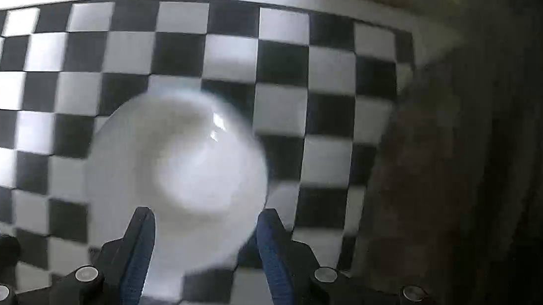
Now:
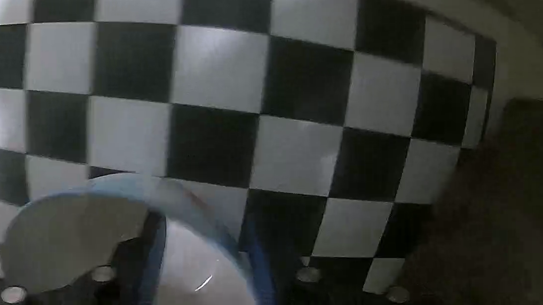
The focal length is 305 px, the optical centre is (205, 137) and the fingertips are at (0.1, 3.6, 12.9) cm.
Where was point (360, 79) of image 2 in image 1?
[314, 61]
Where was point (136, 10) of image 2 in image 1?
[181, 26]
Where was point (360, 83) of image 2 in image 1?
[315, 63]
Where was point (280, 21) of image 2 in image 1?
[264, 31]
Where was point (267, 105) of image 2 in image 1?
[259, 78]
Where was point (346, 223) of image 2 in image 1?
[320, 155]
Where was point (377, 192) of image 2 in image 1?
[340, 132]
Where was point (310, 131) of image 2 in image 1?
[287, 92]
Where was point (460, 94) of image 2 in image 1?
[388, 68]
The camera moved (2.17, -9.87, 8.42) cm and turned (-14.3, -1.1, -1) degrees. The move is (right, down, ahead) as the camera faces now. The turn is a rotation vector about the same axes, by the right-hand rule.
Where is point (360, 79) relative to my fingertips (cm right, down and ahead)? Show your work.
Match in image 1: (314, 61)
Lens distortion: large, but it has little effect on this depth
With the camera's turn undone = (314, 61) rotated by (14.3, 1.1, 1) degrees = (334, -26)
Parallax in y = -26 − 79 = -105 px
Pixels from centre = -26 − 137 = -163 px
Depth = (focal length × move down − pixels from centre × move ahead) ÷ parallax = (305 × (-9.87) − (-163) × 8.42) ÷ (-105) = (-3010.35 − (-1372.46)) ÷ (-105) = -1637.89 ÷ (-105) = 15.6 cm
Right of the camera ≈ 8.8 cm
Down from the camera ≈ -3.3 cm
From the fingertips = (right, down, depth) − fingertips = (8.8, -3.3, 15.6) − (0.1, 3.6, 12.9) = (8.7, -6.9, 2.7) cm
Would closing now pinch that exact spot? no
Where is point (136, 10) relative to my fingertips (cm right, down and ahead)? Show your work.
Match in image 1: (181, 26)
Lens distortion: large, but it has little effect on this depth
With the camera's turn undone = (181, 26) rotated by (14.3, 1.1, 1) degrees = (187, -71)
Parallax in y = -71 − 10 = -81 px
Pixels from centre = -71 − 137 = -208 px
Depth = (focal length × move down − pixels from centre × move ahead) ÷ parallax = (305 × (-9.87) − (-208) × 8.42) ÷ (-81) = (-3010.35 − (-1751.36)) ÷ (-81) = -1258.99 ÷ (-81) = 15.5 cm
Right of the camera ≈ -3.8 cm
Down from the camera ≈ -7.1 cm
From the fingertips = (right, down, depth) − fingertips = (-3.8, -7.1, 15.5) − (0.1, 3.6, 12.9) = (-3.9, -10.7, 2.6) cm
Would closing now pinch that exact spot? no
